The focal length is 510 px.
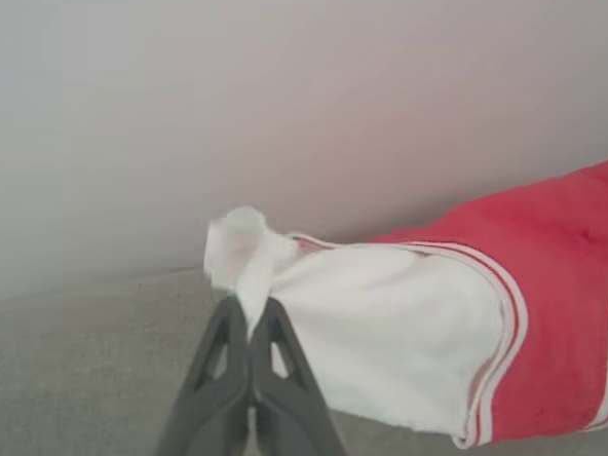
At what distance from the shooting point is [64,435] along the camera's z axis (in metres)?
0.235

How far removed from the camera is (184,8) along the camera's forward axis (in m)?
0.308

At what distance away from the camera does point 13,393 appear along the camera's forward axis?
246 mm

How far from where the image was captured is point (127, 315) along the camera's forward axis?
282 millimetres

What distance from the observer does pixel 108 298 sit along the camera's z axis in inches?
11.45

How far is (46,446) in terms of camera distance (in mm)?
231

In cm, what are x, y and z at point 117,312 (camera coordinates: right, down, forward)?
(-10.8, 4.9, 28.2)

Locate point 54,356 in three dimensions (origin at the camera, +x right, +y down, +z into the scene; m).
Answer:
(-0.135, 0.070, 0.261)

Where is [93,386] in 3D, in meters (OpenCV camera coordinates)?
(-0.109, 0.082, 0.252)

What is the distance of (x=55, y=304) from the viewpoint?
286mm

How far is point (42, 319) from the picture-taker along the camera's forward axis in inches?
10.89

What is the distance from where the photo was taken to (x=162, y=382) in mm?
256
